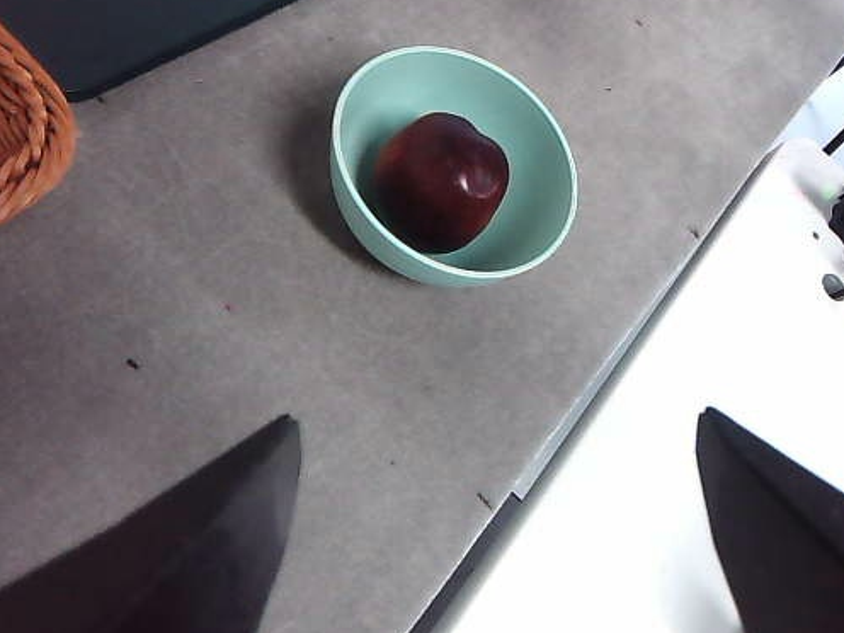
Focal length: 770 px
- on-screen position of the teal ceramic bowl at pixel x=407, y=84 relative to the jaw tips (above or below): Above
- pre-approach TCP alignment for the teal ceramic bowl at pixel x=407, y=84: Left by 4.7 cm, up by 1.3 cm
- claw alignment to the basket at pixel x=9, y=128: Left by 17.3 cm, up by 1.5 cm
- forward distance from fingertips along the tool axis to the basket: 16.4 cm
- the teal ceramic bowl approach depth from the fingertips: 28.1 cm
